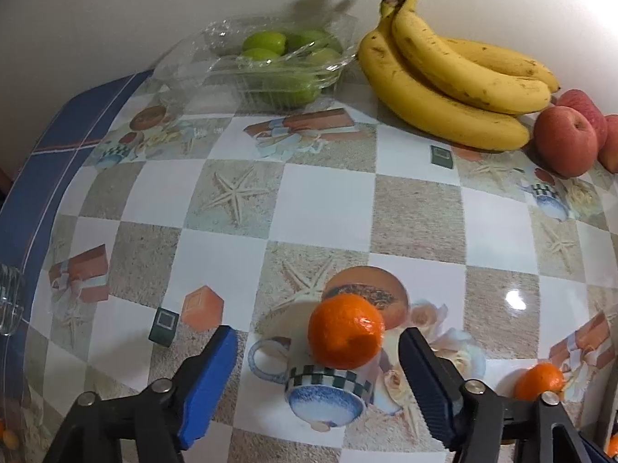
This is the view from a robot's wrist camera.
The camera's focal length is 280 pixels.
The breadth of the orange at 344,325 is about 3.8 centimetres.
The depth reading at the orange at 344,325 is 13.1 centimetres.
